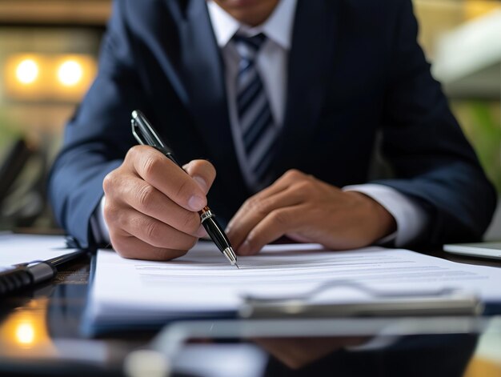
Across, is the shirt cuff seen at x=398, y=210 bigger than 0.13 meters?
no
What is the longest measurement of the black pen seen at x=166, y=150, in metres?
0.140
For this photo, is the necktie knot seen at x=249, y=45 or the black pen seen at x=166, y=150 closer to the camera?
black pen
